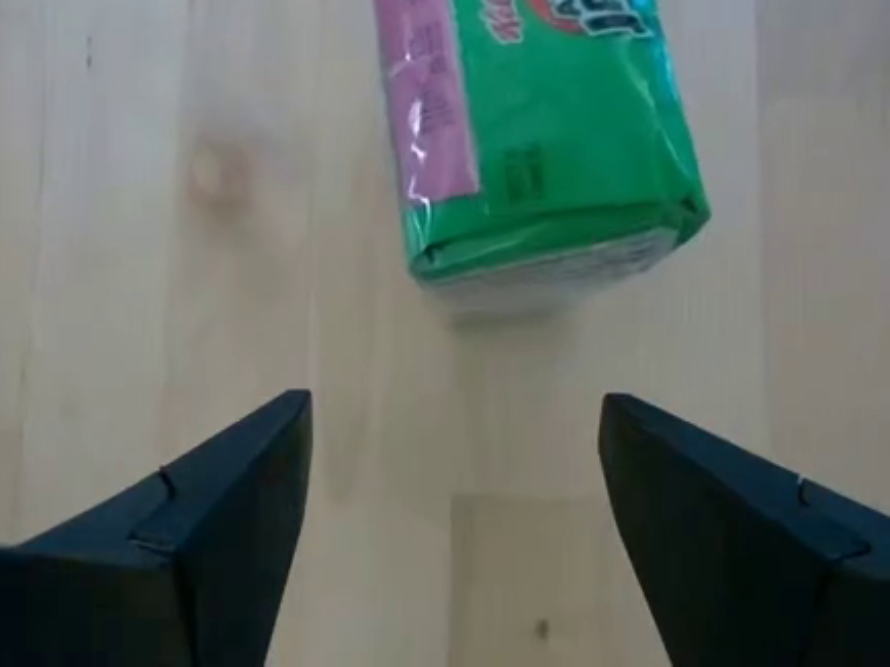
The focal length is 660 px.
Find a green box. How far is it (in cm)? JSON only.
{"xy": [539, 82], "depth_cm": 8.6}
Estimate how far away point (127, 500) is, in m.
0.07
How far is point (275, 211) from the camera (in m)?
0.22
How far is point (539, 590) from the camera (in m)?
0.20
